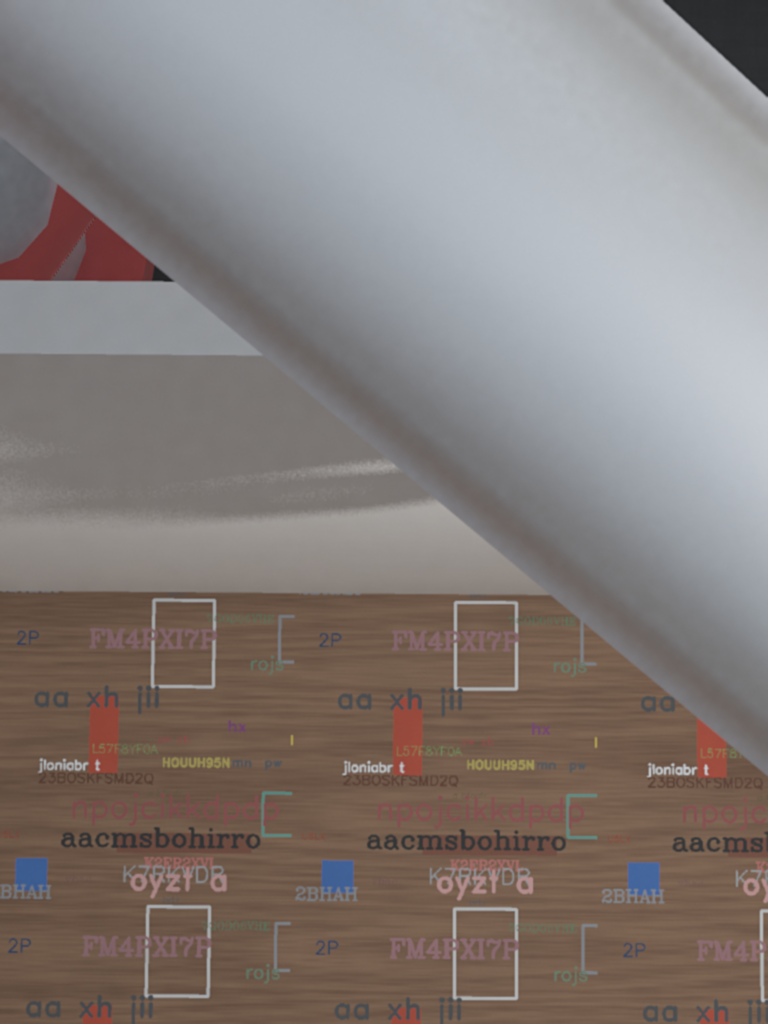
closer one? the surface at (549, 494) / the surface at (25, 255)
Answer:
surface at (549, 494)
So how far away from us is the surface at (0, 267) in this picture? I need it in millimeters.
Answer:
770
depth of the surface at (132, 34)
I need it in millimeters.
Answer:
249
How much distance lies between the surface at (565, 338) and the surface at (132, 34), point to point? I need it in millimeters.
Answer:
70
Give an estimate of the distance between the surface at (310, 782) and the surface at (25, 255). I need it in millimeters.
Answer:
798
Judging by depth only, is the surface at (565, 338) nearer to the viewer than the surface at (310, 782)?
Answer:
yes
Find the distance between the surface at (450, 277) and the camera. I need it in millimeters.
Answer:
258
